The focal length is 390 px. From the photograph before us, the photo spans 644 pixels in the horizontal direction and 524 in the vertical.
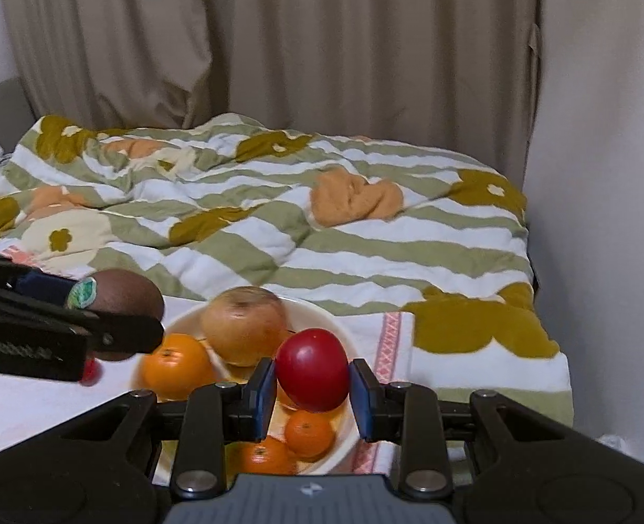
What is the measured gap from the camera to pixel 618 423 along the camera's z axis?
1.646 feet

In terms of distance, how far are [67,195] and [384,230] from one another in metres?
0.87

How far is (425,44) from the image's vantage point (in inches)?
44.14

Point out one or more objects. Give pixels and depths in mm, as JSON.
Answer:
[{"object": "rumpled duvet", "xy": [283, 219], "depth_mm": 809}]

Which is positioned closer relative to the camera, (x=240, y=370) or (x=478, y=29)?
(x=240, y=370)

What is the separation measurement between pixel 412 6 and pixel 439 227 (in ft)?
2.55

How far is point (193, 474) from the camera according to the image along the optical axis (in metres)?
0.06

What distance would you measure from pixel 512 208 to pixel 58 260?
3.650 feet

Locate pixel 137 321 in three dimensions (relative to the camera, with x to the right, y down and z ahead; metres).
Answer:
(-0.082, 0.026, 0.160)

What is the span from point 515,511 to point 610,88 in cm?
88.4

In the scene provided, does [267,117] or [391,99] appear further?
[267,117]

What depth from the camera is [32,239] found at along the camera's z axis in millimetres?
791

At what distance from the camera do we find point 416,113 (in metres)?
1.29

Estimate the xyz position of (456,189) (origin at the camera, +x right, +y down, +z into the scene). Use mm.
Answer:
(342, -185, 953)

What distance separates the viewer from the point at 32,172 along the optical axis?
1020mm

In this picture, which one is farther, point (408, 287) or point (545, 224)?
point (545, 224)

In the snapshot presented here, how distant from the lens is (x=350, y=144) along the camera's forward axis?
3.908 feet

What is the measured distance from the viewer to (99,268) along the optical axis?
74.2 cm
